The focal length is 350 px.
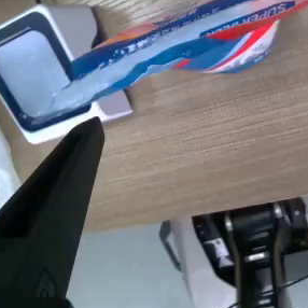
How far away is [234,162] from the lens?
1.060 feet

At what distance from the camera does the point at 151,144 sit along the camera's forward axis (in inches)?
13.95

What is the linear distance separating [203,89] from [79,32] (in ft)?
0.397

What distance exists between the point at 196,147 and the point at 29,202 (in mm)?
253

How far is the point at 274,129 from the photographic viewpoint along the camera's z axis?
0.300 meters

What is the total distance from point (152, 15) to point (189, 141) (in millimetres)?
120

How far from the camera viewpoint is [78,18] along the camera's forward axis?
0.324m

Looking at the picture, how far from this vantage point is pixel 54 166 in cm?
10.3

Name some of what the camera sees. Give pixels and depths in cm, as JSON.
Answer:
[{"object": "white barcode scanner", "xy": [29, 66], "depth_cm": 31.6}]

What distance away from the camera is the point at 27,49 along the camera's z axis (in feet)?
1.026

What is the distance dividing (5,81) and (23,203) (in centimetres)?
26.6

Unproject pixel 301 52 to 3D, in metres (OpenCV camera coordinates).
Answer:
(0.121, -0.085, 0.274)

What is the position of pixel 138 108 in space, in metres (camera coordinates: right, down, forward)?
(-0.014, -0.045, 0.350)

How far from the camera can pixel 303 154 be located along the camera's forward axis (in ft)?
0.965

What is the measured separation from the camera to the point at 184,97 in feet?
1.074
